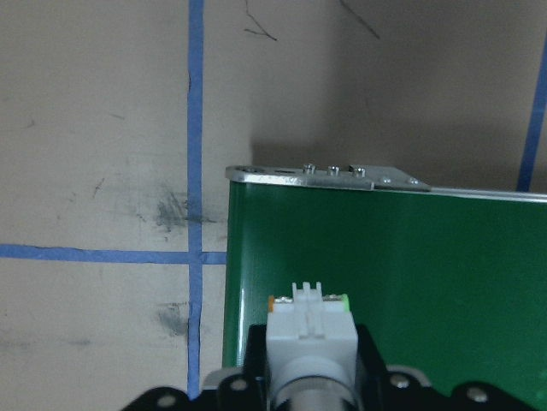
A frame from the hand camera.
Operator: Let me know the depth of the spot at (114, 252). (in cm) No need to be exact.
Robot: 30cm
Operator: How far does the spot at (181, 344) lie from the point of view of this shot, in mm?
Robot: 319mm
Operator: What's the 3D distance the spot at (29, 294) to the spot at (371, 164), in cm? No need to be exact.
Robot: 28cm
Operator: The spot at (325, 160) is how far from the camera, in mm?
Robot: 287mm
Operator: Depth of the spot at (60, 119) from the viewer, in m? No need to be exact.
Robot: 0.28m
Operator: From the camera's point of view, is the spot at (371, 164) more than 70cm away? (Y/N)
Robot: N
